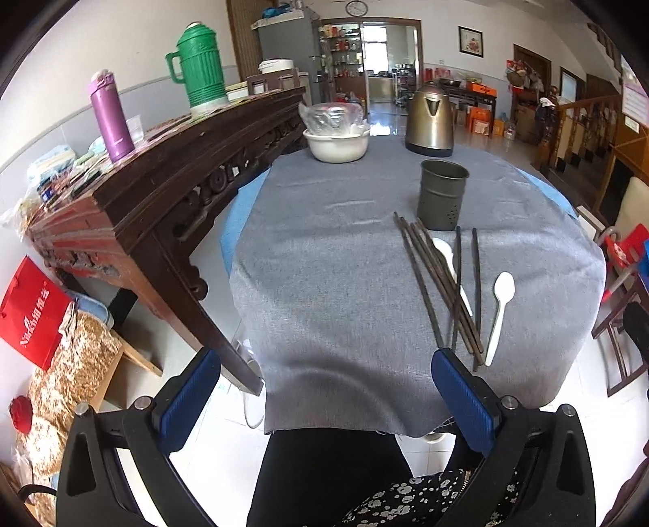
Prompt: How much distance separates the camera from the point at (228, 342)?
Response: About 23 inches from the camera.

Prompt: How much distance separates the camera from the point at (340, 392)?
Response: About 10 inches from the camera.

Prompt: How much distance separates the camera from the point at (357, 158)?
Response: About 23 inches from the camera.

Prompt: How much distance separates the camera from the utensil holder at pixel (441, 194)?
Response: About 13 inches from the camera.

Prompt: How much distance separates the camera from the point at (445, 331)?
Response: About 10 inches from the camera.

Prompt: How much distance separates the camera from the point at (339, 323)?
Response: About 11 inches from the camera.

